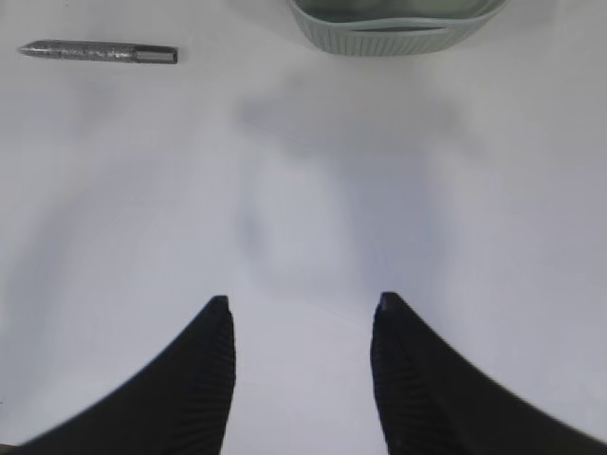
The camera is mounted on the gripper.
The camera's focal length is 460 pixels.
The camera sees pixel (191, 439) at a depth of 7.8 centimeters.
Between pixel (348, 419) and pixel (191, 439), the distance is 32.1 centimeters.
The camera sees pixel (348, 419) at a depth of 36.8 centimeters.
The photo places pixel (482, 51) at a depth of 37.1 centimeters.
Pixel (382, 296) and pixel (106, 431) sit about 30.7 centimeters from each other.
Pixel (416, 320) lies at a distance from pixel (8, 387) of about 41.0 centimeters.
Looking through the camera, pixel (106, 431) is about 6.5 centimeters away.
From the viewpoint of this photo, pixel (382, 296) is 35.7 centimeters away.
